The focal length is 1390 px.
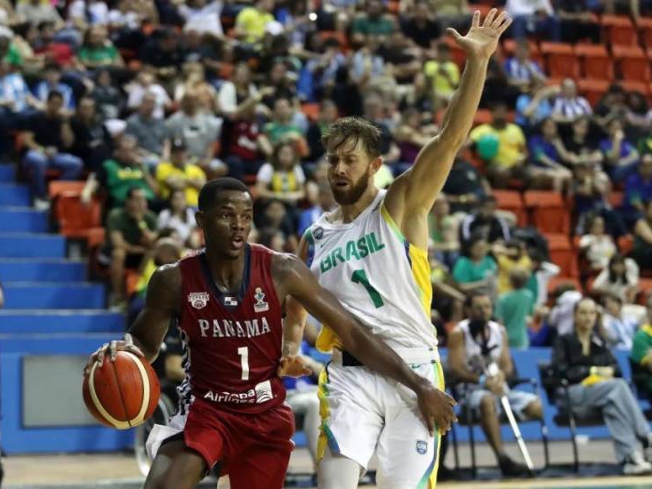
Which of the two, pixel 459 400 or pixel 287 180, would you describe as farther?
pixel 287 180

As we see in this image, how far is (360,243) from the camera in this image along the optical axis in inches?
212

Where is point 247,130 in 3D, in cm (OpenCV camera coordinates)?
(-83, -121, 1472)

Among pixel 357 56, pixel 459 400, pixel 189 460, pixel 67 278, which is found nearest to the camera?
pixel 189 460

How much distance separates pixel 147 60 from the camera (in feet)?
51.6

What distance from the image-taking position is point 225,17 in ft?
57.0

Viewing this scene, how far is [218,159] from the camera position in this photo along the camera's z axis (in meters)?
14.5

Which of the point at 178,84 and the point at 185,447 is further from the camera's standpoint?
the point at 178,84

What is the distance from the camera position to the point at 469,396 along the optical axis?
10818 millimetres

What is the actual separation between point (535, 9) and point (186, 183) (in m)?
8.12

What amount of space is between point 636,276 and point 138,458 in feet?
22.7

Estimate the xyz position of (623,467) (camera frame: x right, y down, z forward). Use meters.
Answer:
(2.35, 1.76, 10.93)

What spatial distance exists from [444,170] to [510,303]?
25.5 feet

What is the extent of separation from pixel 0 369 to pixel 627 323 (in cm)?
610

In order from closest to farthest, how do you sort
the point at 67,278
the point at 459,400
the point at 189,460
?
the point at 189,460, the point at 459,400, the point at 67,278

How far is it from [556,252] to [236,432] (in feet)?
35.8

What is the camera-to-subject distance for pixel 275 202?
13185 millimetres

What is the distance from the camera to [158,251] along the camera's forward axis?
10994 mm

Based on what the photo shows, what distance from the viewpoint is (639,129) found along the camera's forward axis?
18.2 m

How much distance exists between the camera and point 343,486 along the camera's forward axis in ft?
16.9

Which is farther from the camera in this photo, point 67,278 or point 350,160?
point 67,278

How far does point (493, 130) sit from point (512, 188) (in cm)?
73

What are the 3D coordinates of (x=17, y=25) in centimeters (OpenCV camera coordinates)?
(-339, -241, 1522)
